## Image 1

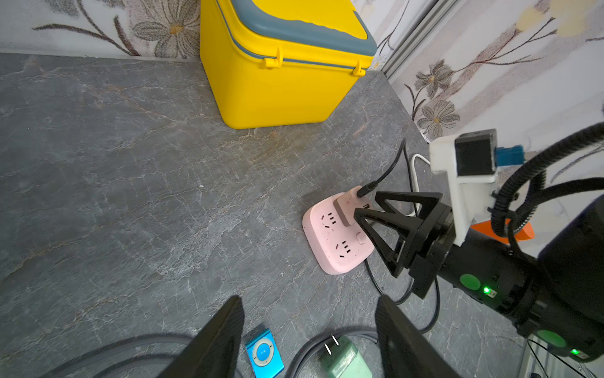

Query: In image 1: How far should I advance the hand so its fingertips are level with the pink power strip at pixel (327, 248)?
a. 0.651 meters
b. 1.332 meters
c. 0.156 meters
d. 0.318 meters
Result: c.
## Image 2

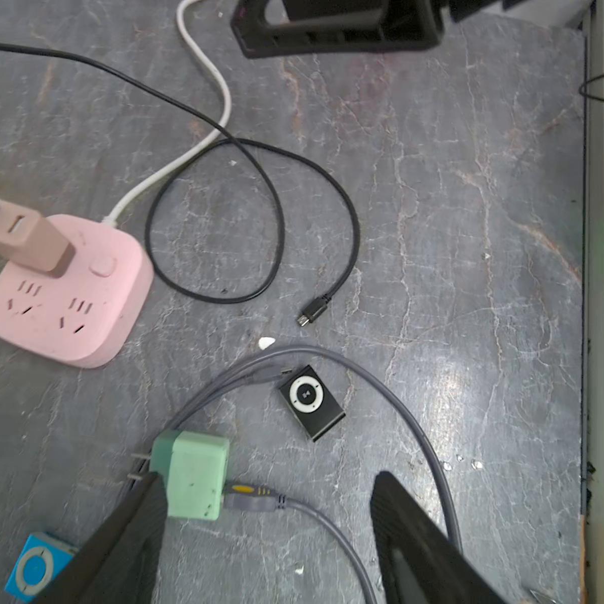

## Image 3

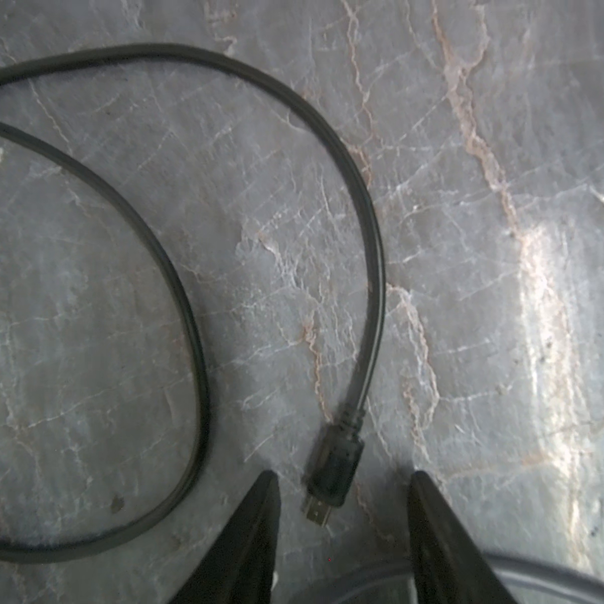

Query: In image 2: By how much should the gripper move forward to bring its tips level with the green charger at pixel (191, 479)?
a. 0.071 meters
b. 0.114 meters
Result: a.
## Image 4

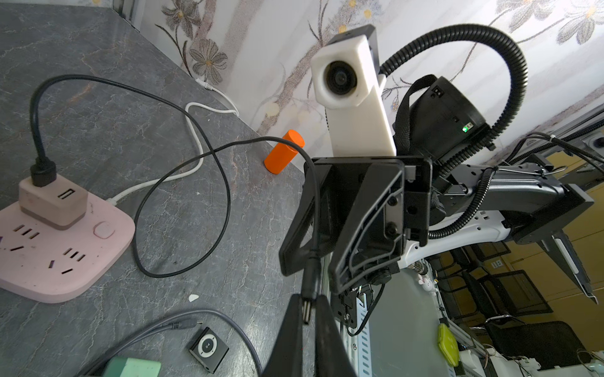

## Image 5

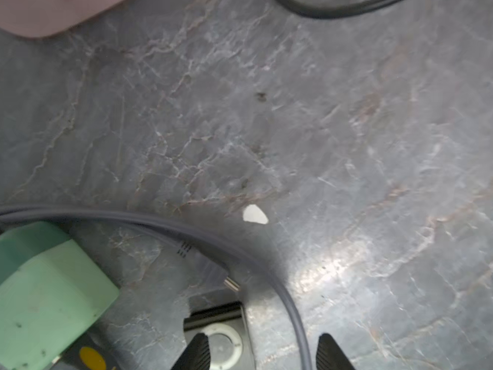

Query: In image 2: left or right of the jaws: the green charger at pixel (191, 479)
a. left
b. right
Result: a.
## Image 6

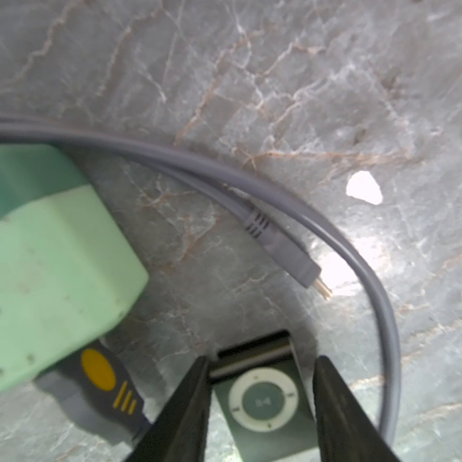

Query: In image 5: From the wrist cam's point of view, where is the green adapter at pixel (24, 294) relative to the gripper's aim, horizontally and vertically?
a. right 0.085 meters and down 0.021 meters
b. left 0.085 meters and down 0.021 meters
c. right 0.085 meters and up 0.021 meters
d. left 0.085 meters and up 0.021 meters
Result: d.
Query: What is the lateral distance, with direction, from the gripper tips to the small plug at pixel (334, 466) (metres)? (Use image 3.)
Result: Left 0.001 meters.
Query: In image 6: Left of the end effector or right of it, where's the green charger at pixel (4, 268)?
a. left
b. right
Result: a.
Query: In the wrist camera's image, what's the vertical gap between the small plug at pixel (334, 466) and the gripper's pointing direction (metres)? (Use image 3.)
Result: Up 0.005 meters.
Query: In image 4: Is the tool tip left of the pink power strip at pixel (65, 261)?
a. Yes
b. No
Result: b.
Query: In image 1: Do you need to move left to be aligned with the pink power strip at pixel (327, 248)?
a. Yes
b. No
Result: b.
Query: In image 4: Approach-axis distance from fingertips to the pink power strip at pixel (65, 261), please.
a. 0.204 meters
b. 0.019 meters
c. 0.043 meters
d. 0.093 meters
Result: d.
